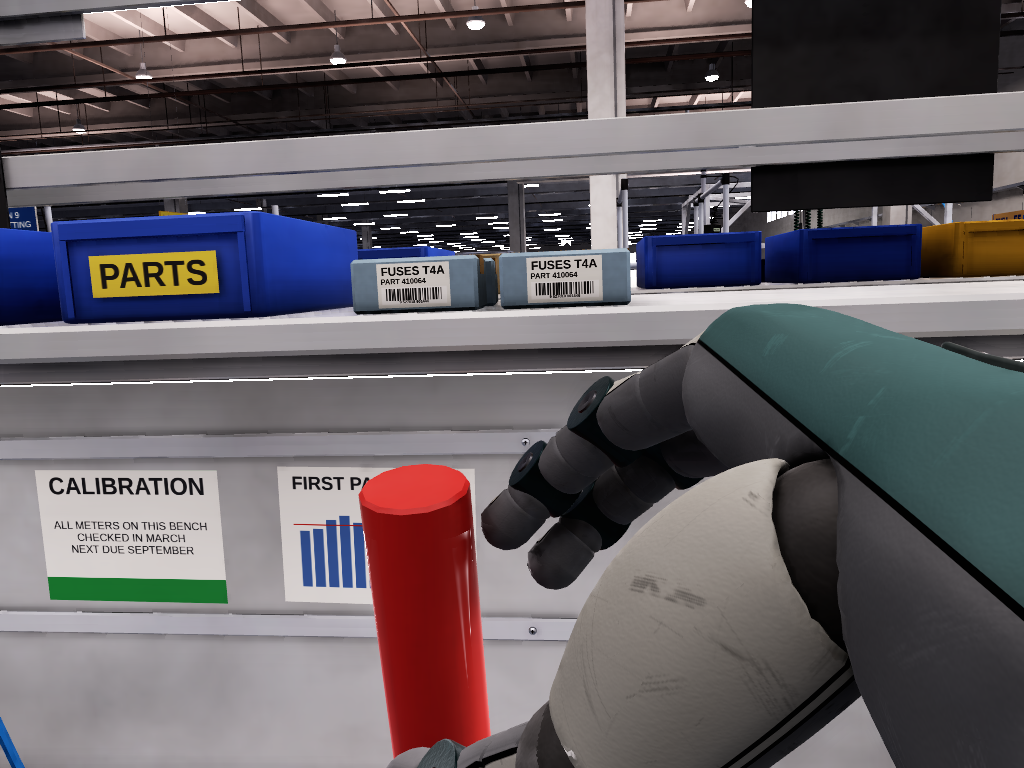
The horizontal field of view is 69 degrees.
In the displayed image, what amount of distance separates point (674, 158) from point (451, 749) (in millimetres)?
709

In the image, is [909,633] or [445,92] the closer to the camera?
[909,633]

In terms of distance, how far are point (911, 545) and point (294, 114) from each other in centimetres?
2340.2

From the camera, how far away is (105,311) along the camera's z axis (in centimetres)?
43.7

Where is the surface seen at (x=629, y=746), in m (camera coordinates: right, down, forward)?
(0.014, 0.042, 0.087)

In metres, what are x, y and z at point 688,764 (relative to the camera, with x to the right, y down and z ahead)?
(0.020, 0.043, 0.084)

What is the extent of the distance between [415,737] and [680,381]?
0.122 meters

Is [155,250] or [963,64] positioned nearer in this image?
[155,250]

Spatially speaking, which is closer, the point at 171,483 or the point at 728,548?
the point at 728,548

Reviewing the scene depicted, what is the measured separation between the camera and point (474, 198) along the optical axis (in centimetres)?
4257.1

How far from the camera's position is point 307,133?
2119.3cm

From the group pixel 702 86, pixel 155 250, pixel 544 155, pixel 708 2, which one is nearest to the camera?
pixel 155 250

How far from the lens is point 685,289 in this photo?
0.806 meters

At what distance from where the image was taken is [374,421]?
0.690m

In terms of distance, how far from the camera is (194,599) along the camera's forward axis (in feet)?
2.415

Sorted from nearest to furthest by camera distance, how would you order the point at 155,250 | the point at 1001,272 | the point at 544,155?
the point at 155,250 < the point at 544,155 < the point at 1001,272

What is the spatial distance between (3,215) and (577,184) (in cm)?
3825.5

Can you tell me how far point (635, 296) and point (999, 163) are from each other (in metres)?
21.972

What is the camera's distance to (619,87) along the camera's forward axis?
11308 millimetres

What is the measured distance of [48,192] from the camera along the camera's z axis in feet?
2.712

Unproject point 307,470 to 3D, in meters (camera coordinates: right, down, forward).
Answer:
(-0.194, 0.082, 0.704)

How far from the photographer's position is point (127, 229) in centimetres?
42.7

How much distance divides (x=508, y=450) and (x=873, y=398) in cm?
59.6
